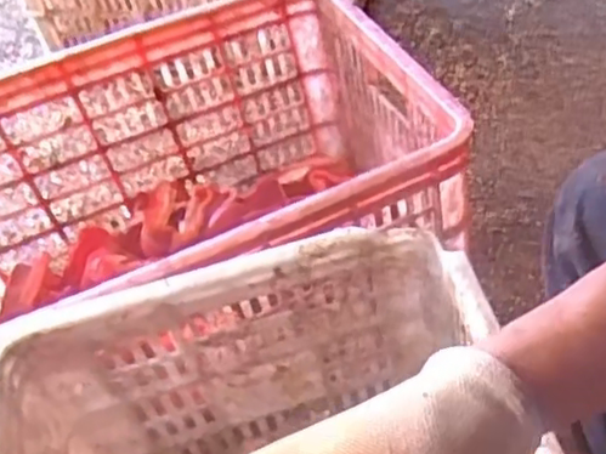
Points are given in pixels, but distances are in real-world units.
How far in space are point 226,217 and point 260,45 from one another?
19.5cm

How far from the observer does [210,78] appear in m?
0.89

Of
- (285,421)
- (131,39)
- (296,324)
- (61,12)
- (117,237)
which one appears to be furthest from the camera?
(61,12)

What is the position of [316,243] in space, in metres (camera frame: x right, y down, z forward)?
(0.012, 0.013, 0.615)

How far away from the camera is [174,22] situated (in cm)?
85.6

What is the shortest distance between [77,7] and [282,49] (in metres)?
0.41

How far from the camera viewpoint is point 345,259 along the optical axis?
0.63 m

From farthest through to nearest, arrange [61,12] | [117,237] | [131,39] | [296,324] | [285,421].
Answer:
[61,12] > [117,237] > [131,39] > [285,421] > [296,324]

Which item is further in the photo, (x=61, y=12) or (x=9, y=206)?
(x=61, y=12)

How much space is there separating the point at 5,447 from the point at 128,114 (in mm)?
425

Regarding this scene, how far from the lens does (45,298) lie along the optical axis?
2.952 ft

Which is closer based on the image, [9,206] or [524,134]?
[9,206]

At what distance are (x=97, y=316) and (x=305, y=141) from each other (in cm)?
42.4

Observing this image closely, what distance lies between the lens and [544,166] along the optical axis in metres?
1.00

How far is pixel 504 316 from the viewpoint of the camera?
3.094ft

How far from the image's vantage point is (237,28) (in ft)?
2.80

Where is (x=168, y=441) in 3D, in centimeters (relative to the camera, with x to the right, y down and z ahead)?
(-11.7, 19.1, 72.5)

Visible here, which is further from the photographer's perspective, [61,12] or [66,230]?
[61,12]

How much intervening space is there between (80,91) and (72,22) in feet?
1.21

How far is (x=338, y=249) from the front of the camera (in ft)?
2.04

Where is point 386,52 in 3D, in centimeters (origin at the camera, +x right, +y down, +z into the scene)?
(8.1, -16.3, 76.5)

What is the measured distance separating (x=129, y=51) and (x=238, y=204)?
0.20m

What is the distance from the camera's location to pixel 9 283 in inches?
36.93
